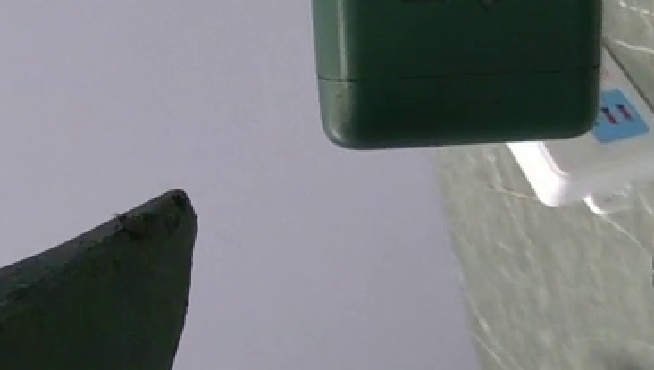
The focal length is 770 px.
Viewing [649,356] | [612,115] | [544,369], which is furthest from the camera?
[544,369]

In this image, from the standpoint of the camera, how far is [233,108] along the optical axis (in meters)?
0.75

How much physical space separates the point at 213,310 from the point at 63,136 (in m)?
0.21

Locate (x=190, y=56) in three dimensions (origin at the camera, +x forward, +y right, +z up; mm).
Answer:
(742, -124, 121)

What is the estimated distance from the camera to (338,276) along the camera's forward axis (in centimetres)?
78.6

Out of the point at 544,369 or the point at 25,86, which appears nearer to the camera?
the point at 544,369

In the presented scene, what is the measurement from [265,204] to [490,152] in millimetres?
233

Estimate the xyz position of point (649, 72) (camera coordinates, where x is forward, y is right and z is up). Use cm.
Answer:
(40.2, 17.8, 6.2)

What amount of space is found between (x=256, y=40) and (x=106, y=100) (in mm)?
145

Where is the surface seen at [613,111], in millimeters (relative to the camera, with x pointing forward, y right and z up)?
(403, 157, 40)

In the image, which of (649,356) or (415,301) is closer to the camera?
(649,356)

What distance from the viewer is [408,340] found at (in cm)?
80.5

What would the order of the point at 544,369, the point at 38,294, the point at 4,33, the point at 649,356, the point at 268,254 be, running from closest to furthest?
the point at 38,294, the point at 649,356, the point at 544,369, the point at 4,33, the point at 268,254

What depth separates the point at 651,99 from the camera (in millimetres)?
406

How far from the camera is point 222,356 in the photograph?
2.509 feet

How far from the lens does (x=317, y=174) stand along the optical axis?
0.78 metres

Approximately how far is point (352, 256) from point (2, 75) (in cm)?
35.4

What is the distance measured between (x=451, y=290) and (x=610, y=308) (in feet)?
1.00

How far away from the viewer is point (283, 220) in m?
0.77

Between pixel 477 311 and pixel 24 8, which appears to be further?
pixel 477 311

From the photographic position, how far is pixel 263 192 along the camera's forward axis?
0.77m

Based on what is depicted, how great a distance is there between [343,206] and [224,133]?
0.14 meters

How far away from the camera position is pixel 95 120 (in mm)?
727
